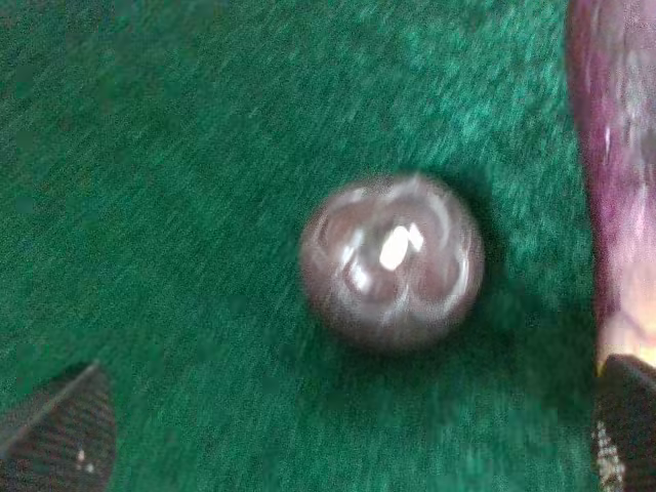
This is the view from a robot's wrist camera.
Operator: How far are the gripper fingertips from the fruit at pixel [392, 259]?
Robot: 6.6 cm
